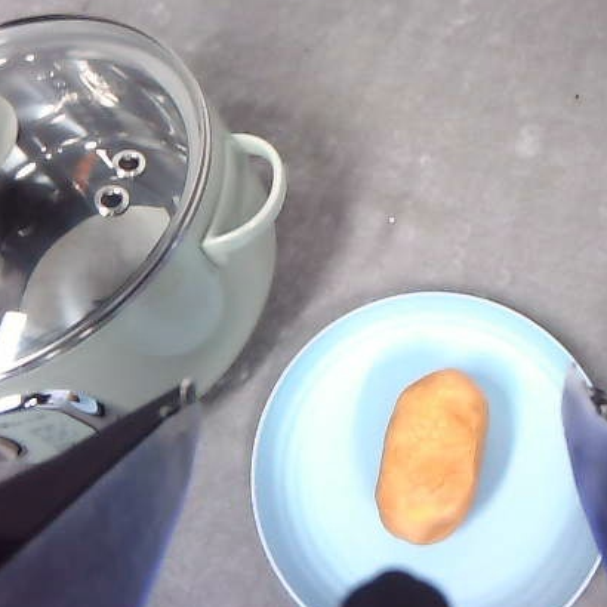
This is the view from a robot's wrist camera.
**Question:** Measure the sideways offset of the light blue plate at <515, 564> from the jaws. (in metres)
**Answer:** That's 0.070 m to the right.

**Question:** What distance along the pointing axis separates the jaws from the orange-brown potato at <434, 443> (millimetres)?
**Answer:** Estimated 166 mm.

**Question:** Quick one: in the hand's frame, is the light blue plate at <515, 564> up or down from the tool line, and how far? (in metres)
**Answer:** The up/down move of the end effector in its own frame that lines it up with the light blue plate at <515, 564> is 0.202 m down.

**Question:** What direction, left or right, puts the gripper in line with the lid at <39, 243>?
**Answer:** My answer: left.

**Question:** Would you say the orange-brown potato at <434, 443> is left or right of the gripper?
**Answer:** Right!

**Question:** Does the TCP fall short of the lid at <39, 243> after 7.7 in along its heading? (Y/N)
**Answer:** Y.

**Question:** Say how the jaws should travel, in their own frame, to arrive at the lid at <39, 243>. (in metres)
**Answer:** The TCP reaches the lid at <39, 243> after a tool-frame translation of 0.241 m to the left, 0.080 m down and 0.331 m forward.

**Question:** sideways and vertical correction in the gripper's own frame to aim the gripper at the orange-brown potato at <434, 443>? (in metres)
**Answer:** Shift 0.026 m to the right and 0.131 m down.

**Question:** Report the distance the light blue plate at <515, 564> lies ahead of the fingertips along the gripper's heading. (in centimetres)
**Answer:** 15.9 cm forward.

